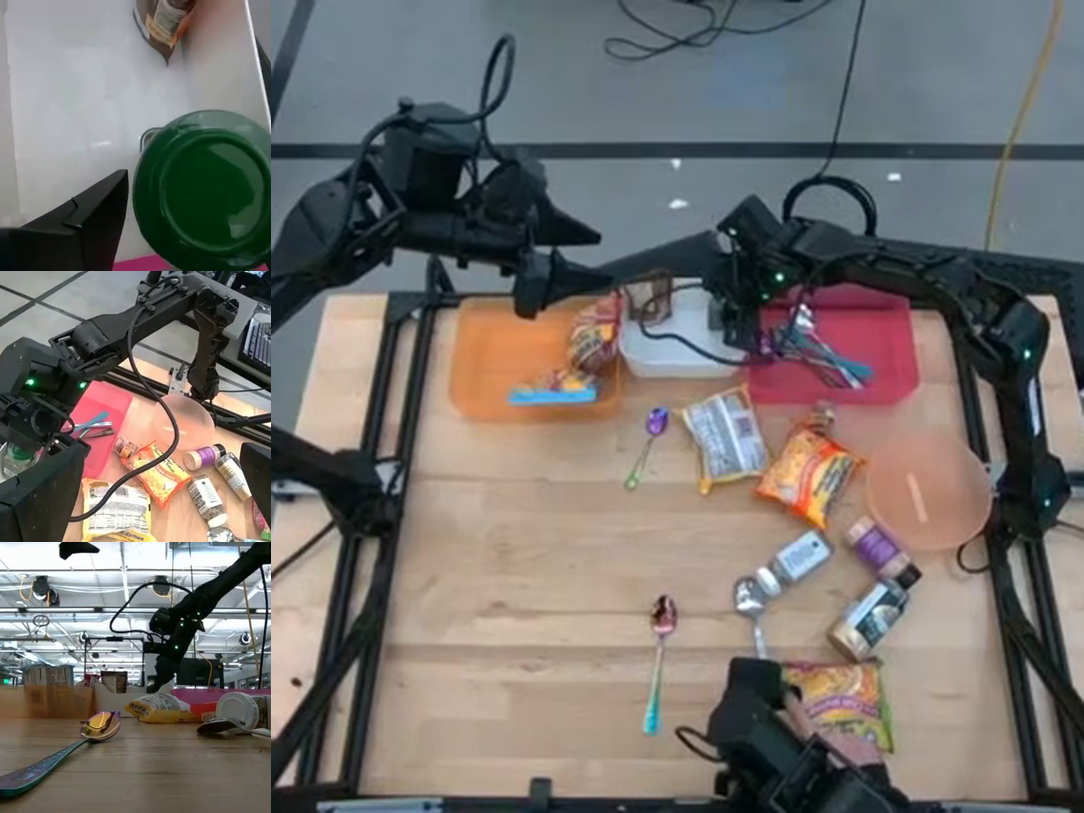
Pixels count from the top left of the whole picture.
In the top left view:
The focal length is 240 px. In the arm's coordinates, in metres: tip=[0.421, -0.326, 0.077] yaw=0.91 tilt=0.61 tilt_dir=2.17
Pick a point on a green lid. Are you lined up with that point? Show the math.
Green lid: at (214, 196)
Where the gripper would land, going straight down: (182, 178)
Gap right in the picture ~ -0.006 m, ignoring height (the point only appears right of the landing spot because of the viewpoint)
Gap up in the picture ~ -0.007 m
Picture right, in the arm's axes = (cos(yaw), sin(yaw)) = (cos(0.91), sin(0.91)) = (0.614, 0.790)
Picture up, in the arm's axes = (-sin(yaw), cos(yaw)) = (-0.790, 0.614)
Move = gap right * picture right + gap up * picture up = -0.006 * (0.614, 0.790) + (-0.007) * (-0.790, 0.614) = (0.002, -0.009) m
Target = tip + move = (0.421, -0.326) + (0.002, -0.009) = (0.423, -0.335) m
Length of the move = sqrt(0.002**2 + (-0.009)**2) = 0.009 m
Lined up (within 0.02 m)? 0.009 < 0.02, so yes
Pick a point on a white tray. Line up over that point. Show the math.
White tray: at (53, 113)
Where the gripper would land, going straight down: (182, 178)
Gap right in the picture ~ -0.071 m
Gap up in the picture ~ 0.045 m
Picture right, in the arm's axes = (cos(yaw), sin(yaw)) = (cos(0.91), sin(0.91)) = (0.614, 0.790)
Picture up, in the arm's axes = (-sin(yaw), cos(yaw)) = (-0.790, 0.614)
Move = gap right * picture right + gap up * picture up = -0.071 * (0.614, 0.790) + 0.045 * (-0.790, 0.614) = (-0.079, -0.028) m
Target = tip + move = (0.421, -0.326) + (-0.079, -0.028) = (0.342, -0.354) m
Length of the move = sqrt((-0.079)**2 + (-0.028)**2) = 0.084 m
Lined up already (within 0.02 m)? 0.084 >= 0.02, so no
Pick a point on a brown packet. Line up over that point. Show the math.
Brown packet: at (162, 22)
Where the gripper would land, going straight down: (182, 178)
Gap right in the picture ~ -0.007 m
Gap up in the picture ~ 0.088 m
Picture right, in the arm's axes = (cos(yaw), sin(yaw)) = (cos(0.91), sin(0.91)) = (0.614, 0.790)
Picture up, in the arm's axes = (-sin(yaw), cos(yaw)) = (-0.790, 0.614)
Move = gap right * picture right + gap up * picture up = -0.007 * (0.614, 0.790) + 0.088 * (-0.790, 0.614) = (-0.074, 0.049) m
Target = tip + move = (0.421, -0.326) + (-0.074, 0.049) = (0.347, -0.277) m
Length of the move = sqrt((-0.074)**2 + 0.049**2) = 0.089 m
Lined up already (within 0.02 m)? 0.089 >= 0.02, so no
